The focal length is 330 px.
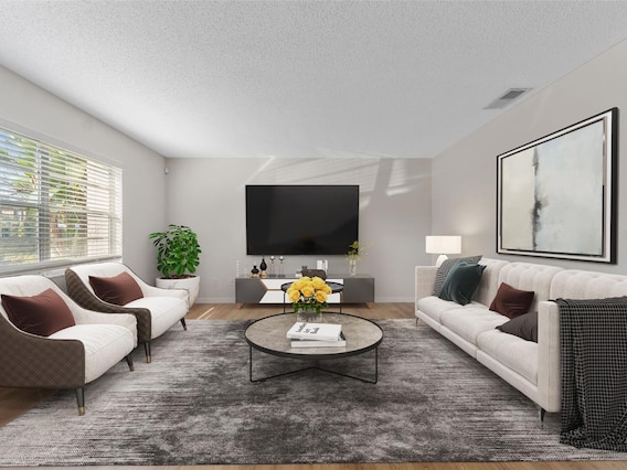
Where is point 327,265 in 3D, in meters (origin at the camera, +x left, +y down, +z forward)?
(-0.23, 0.52, 5.60)

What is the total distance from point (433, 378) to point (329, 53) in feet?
8.76

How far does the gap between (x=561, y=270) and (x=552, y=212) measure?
0.60 metres

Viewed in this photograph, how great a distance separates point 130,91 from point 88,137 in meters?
1.04

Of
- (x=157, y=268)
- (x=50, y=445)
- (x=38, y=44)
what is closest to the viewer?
(x=50, y=445)

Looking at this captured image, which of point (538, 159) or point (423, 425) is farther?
point (538, 159)

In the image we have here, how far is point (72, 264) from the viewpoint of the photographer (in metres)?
3.38

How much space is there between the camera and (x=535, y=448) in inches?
71.3

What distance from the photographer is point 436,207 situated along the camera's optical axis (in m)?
5.59

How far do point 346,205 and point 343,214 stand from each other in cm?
16

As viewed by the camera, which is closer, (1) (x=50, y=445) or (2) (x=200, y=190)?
(1) (x=50, y=445)

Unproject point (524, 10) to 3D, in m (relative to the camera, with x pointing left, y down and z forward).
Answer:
(-1.27, -1.35, 1.99)

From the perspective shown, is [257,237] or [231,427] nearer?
[231,427]

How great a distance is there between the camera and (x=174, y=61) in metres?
2.51

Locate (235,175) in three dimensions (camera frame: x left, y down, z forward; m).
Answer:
(1.35, -1.03, 5.64)

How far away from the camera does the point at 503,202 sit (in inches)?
146

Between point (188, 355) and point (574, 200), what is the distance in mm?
3703

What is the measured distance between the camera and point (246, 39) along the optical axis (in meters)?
2.24

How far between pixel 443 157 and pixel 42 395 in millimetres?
5627

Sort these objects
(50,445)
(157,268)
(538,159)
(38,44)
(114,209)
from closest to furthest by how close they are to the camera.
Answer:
1. (50,445)
2. (38,44)
3. (538,159)
4. (114,209)
5. (157,268)

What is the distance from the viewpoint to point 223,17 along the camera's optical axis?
2.02m

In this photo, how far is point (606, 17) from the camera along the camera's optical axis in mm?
2067

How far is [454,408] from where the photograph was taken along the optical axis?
222 cm
